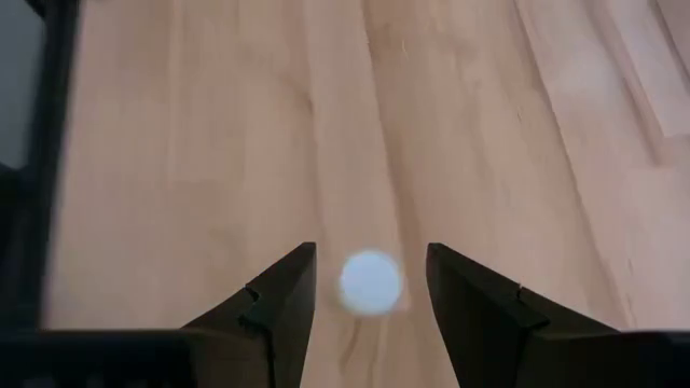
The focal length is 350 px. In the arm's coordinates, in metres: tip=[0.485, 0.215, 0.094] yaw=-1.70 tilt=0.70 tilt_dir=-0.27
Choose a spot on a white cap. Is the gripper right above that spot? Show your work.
White cap: pixel (372, 281)
Where the gripper would land: (355, 271)
Gap right in the image ≈ 0.007 m
Gap up in the image ≈ -0.004 m
Image right, in the arm's axes = (cos(yaw), sin(yaw)) = (cos(-1.70), sin(-1.70)) = (-0.129, -0.992)
Image up, in the arm's axes = (-sin(yaw), cos(yaw)) = (0.992, -0.129)
Move = gap right · image right + gap up · image up = 0.007 · (-0.129, -0.992) + (-0.004) · (0.992, -0.129) = (-0.005, -0.006) m
Target = tip + move = (0.485, 0.215) + (-0.005, -0.006) = (0.480, 0.209) m
Length of the move = √((-0.005)² + (-0.006)²) = 0.008 m
Lined up (within 0.02 m)? 0.008 < 0.02, so yes
